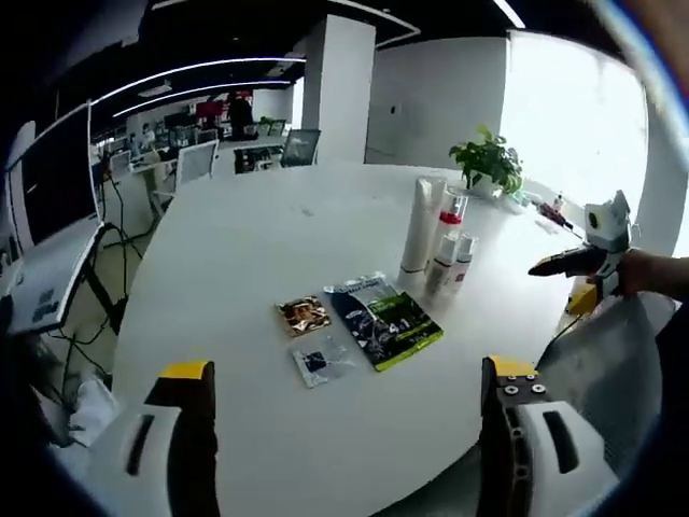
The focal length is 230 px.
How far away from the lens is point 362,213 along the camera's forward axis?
2.010 feet

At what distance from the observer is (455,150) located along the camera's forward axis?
0.933 meters

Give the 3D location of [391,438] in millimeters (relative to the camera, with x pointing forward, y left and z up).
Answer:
(173, -43, -182)

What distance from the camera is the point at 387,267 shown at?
416 mm

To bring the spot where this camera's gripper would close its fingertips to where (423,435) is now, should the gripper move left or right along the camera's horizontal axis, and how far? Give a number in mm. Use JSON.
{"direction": "right", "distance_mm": 80}

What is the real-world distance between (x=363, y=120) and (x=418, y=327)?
309.1 cm

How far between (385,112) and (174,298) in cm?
377.1

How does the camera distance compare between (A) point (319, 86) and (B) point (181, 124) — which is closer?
(A) point (319, 86)

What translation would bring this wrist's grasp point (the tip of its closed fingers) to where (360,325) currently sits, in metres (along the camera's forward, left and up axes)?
(0.173, -0.018, -0.040)

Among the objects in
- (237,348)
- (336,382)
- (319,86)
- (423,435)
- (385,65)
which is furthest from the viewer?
(385,65)

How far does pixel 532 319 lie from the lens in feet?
1.026

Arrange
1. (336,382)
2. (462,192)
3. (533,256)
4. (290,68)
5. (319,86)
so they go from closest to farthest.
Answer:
(336,382), (533,256), (462,192), (319,86), (290,68)

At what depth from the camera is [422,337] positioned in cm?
28.5

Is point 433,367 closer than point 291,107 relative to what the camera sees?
Yes

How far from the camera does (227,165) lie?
6.303 feet

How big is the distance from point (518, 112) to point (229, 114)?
4.338m

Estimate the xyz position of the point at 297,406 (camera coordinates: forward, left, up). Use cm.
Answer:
(19.8, 5.4, -15.6)

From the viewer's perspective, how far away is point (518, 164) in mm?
843

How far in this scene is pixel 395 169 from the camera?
47.20 inches

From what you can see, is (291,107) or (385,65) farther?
(291,107)

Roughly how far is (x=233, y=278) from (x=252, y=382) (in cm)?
20.0

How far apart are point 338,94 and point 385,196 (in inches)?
96.41

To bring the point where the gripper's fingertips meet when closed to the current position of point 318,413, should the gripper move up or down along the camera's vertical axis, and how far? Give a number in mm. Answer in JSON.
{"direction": "down", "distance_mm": 110}

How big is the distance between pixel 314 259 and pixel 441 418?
33.5cm

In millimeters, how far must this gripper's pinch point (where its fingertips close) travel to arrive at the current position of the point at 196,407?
87

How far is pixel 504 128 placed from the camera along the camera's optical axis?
1769mm

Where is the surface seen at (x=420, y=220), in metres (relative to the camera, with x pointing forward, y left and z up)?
(0.308, -0.101, 0.054)
